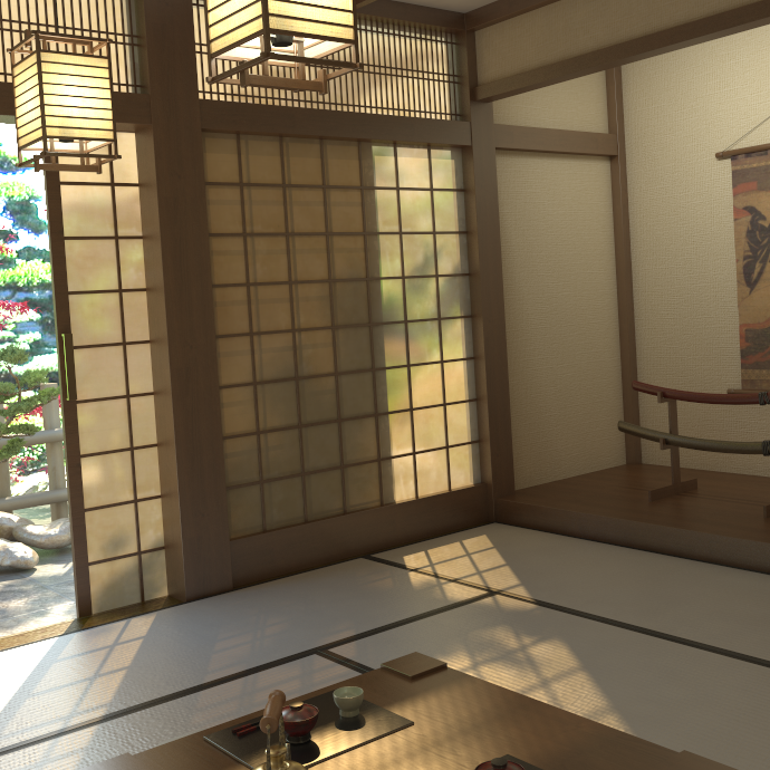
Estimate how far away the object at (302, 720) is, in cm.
227.6
